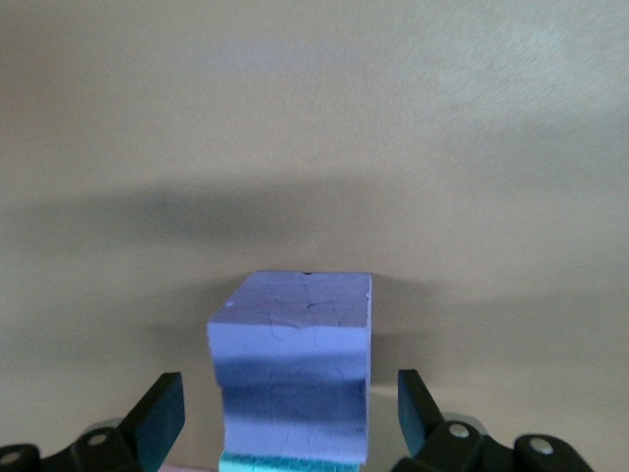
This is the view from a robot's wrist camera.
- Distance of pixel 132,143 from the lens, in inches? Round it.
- 7 in
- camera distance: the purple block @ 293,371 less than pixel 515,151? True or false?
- true
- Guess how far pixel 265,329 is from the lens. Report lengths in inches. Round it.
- 5 in
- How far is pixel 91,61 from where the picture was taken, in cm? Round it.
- 18 cm
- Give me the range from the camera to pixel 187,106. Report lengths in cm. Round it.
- 18 cm
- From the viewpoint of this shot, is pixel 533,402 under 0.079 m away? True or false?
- false
